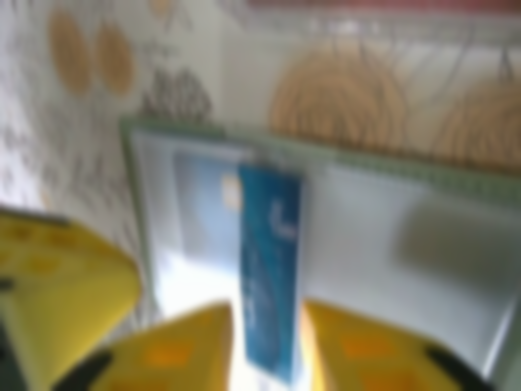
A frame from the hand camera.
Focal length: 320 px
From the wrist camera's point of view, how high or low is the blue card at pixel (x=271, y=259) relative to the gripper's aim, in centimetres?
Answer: 0.5cm up
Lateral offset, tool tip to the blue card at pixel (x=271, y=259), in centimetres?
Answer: 0.2cm to the right
